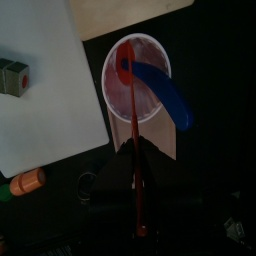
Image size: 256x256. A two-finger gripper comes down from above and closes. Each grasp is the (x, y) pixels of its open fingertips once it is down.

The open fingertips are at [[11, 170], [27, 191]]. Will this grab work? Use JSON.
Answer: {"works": true}

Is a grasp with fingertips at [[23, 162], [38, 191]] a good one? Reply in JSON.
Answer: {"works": true}

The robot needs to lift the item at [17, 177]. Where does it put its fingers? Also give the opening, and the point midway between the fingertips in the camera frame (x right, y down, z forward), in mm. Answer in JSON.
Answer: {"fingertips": [[20, 164], [31, 192]], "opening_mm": 73, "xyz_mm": [-259, 96, 391]}

